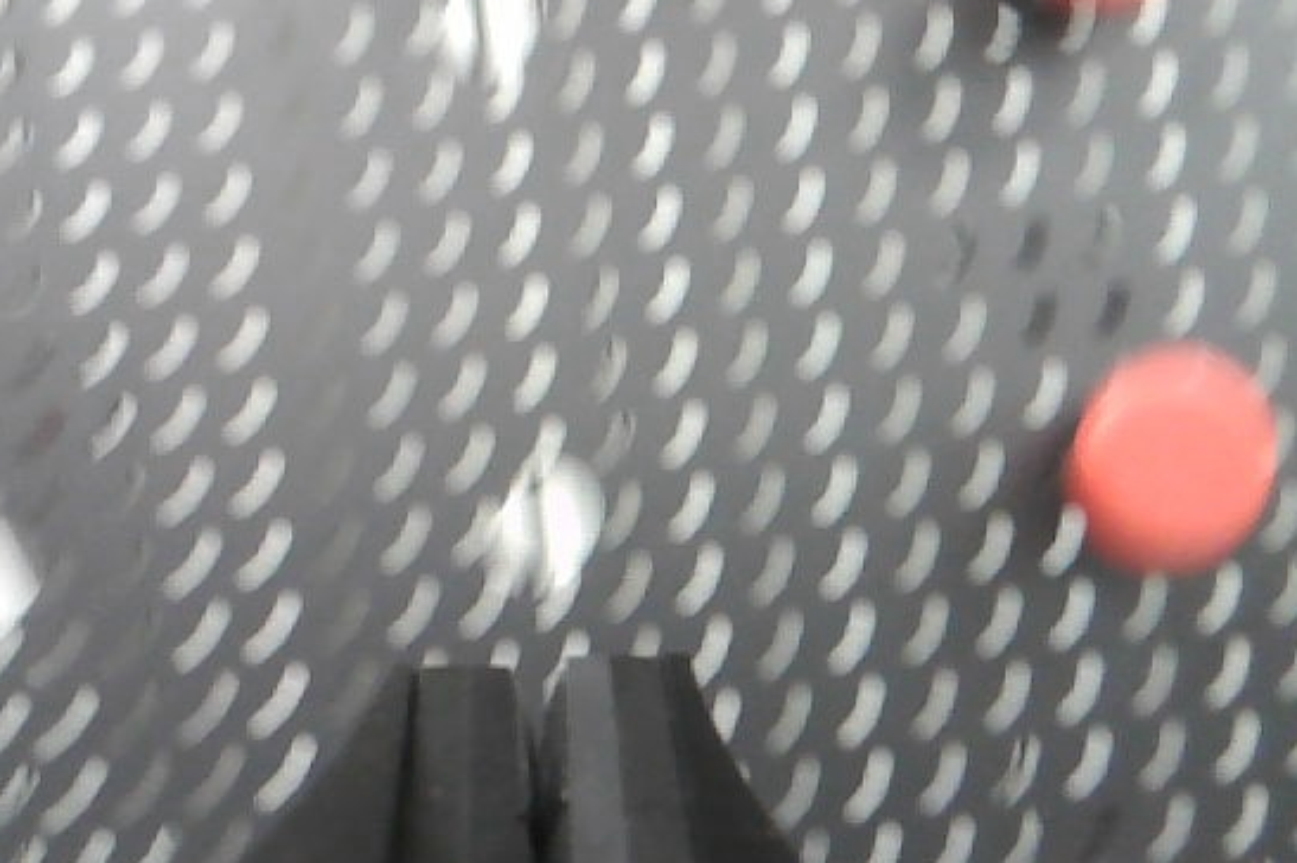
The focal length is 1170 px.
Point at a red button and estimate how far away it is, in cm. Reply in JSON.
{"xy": [1174, 446], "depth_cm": 22.9}
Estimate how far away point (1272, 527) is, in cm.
24.6
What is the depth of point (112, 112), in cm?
24.5
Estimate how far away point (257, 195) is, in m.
0.249
